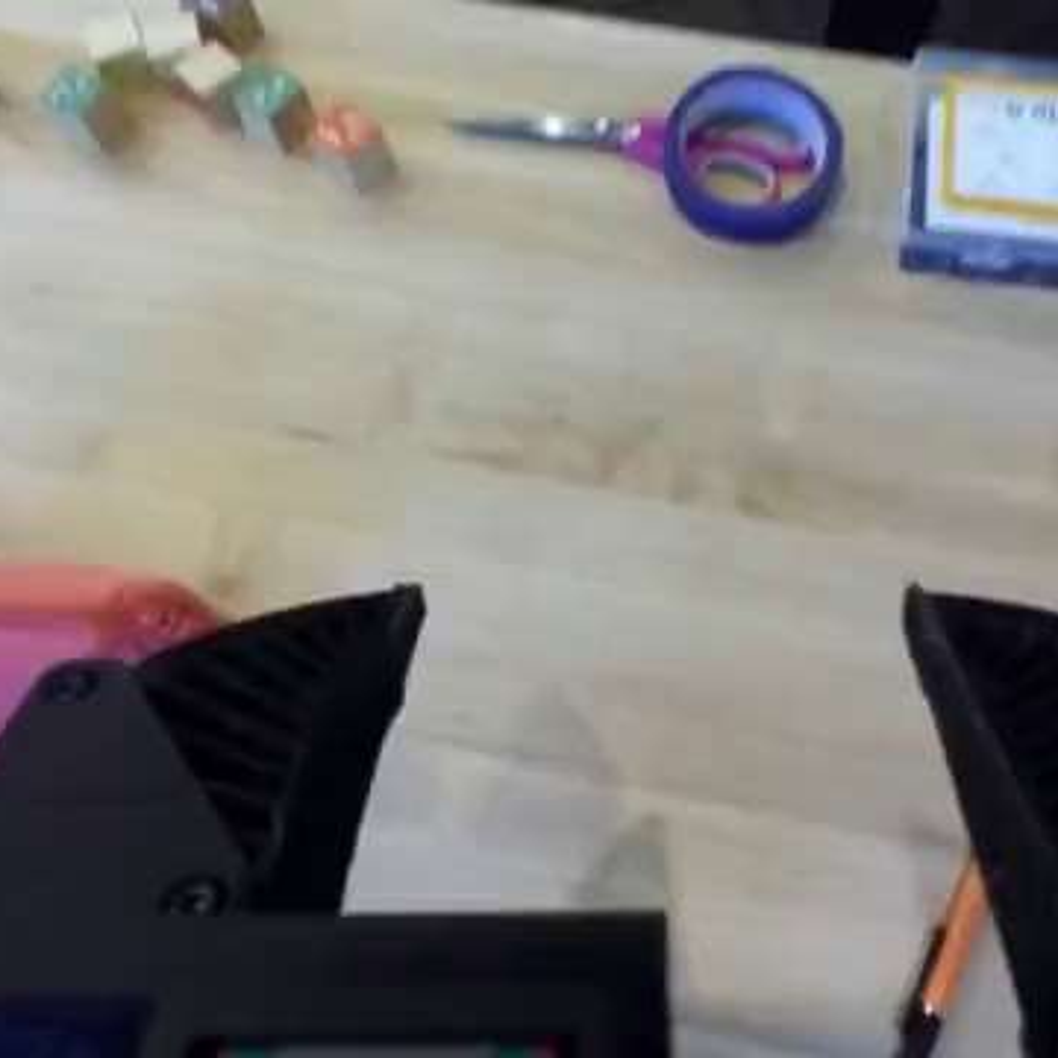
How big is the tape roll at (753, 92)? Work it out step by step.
Actual size ~ 9.4 cm
Edges: (665, 155), (841, 155)
Apparent size = 841 - 665 = 176 px
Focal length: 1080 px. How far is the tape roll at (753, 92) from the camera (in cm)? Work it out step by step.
Depth = focal length * actual size / apparent size = 1080 * 9.4 / 176 = 57.7 cm
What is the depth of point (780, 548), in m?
0.510
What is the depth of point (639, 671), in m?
0.485
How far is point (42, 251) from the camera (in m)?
0.583
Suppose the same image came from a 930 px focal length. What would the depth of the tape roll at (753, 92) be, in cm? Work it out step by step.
Depth = focal length * actual size / apparent size = 930 * 9.4 / 176 = 49.7 cm
